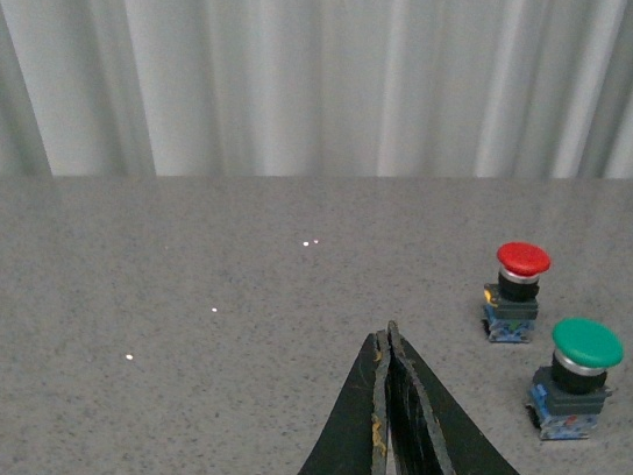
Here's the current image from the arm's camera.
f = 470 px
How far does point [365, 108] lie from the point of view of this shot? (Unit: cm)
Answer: 61.8
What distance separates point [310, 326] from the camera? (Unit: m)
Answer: 0.385
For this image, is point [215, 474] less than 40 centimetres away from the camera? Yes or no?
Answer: yes
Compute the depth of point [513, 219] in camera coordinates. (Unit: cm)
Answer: 54.4
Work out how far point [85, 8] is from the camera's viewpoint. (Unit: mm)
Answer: 589
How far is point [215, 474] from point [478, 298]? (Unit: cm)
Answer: 26.3
